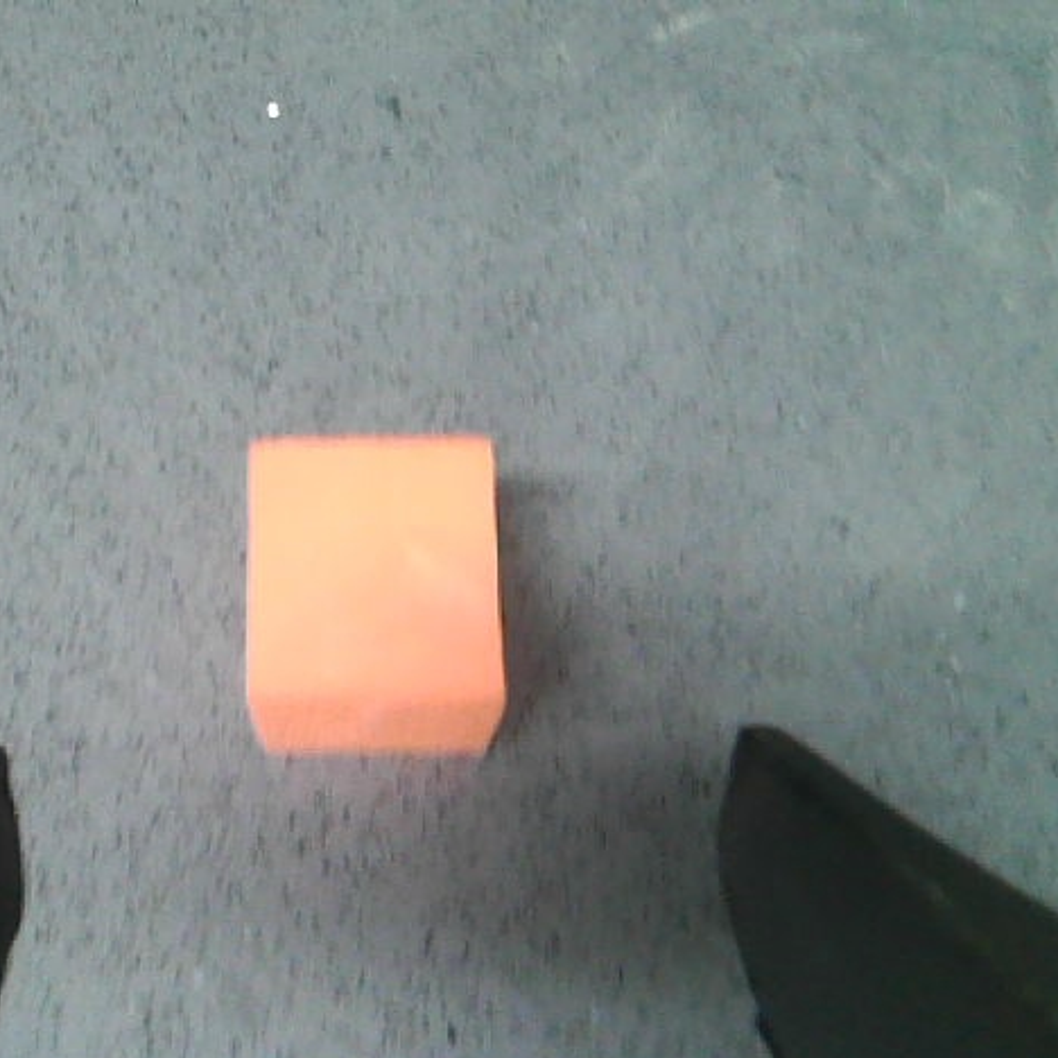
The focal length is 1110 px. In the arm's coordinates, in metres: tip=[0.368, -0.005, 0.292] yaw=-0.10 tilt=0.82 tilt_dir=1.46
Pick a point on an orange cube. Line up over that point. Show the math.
Orange cube: at (371, 649)
Where the gripper would land: (388, 969)
Error right in the image ~ -0.002 m
Error up in the image ~ 0.061 m
Image right, in the arm's axes = (cos(yaw), sin(yaw)) = (cos(-0.10), sin(-0.10)) = (0.995, -0.100)
Image up, in the arm's axes = (-sin(yaw), cos(yaw)) = (0.100, 0.995)
Move = error right * image right + error up * image up = -0.002 * (0.995, -0.100) + 0.061 * (0.100, 0.995) = (0.004, 0.061) m
New position = tip + move = (0.368, -0.005) + (0.004, 0.061) = (0.372, 0.056) m
Length of the move = sqrt(0.004**2 + 0.061**2) = 0.061 m
Lined up already (within 0.02 m)? 0.061 >= 0.02, so no
